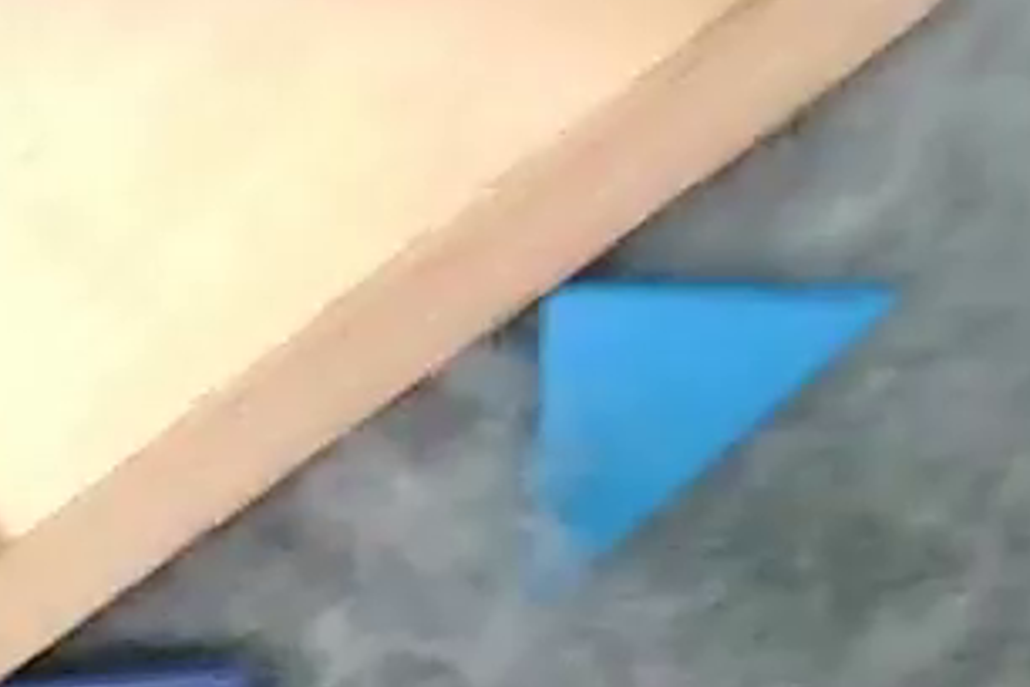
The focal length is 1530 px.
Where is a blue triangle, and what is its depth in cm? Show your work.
Pixel: (661, 388)
Opposite edges: (612, 279), (741, 440)
Span in pixels = √((741 - 612)² + (440 - 279)²) = 206 px
True span ≈ 2.1 cm
Distance from the camera = focal length × true span / span in pixels = 1530 × 2.1 / 206 = 15.6 cm
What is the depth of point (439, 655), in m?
0.18
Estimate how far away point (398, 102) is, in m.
0.15
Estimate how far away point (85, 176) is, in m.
0.15
